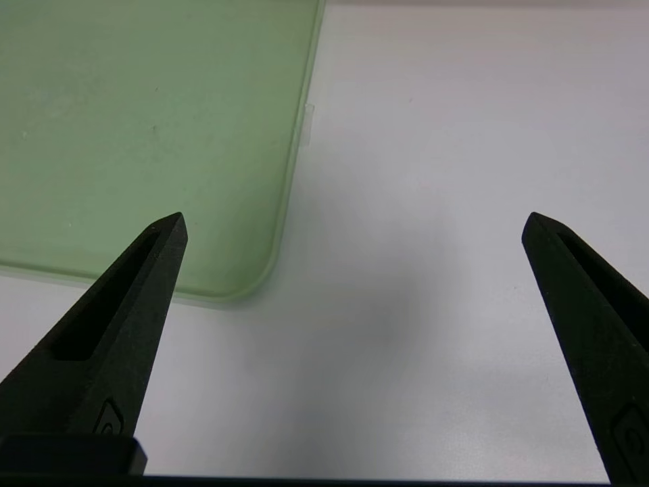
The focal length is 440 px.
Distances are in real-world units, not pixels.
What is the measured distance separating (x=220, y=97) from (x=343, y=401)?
21.7 centimetres

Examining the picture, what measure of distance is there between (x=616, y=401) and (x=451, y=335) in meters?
0.17

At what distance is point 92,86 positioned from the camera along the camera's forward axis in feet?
1.07

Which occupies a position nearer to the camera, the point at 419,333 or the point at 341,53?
the point at 419,333

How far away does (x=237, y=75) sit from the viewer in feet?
1.01

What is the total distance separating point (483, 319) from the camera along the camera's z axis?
0.24 metres

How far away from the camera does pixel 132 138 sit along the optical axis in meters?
0.31

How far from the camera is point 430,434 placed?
0.757 ft

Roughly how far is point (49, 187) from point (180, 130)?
0.10 meters

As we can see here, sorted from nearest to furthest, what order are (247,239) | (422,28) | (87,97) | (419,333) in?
(419,333) → (247,239) → (422,28) → (87,97)

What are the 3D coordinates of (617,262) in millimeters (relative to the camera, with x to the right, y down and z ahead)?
(159, 11, 240)

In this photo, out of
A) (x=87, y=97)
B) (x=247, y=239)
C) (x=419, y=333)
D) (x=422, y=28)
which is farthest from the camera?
(x=87, y=97)

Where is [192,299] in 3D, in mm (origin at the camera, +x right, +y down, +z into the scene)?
(-82, 34, 269)

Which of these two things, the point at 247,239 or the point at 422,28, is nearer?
the point at 247,239

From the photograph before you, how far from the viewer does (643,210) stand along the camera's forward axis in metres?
0.25

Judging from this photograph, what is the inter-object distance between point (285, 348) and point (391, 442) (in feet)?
0.25

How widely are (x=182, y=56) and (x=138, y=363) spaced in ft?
0.96

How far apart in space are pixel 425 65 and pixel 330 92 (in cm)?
6.5

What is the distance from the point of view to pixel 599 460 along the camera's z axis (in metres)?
0.22

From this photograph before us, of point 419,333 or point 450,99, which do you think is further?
point 450,99

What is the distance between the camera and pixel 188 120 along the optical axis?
0.30 meters

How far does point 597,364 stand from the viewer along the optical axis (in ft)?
0.28

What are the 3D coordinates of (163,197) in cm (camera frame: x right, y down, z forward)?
(-10.8, -3.1, 29.1)
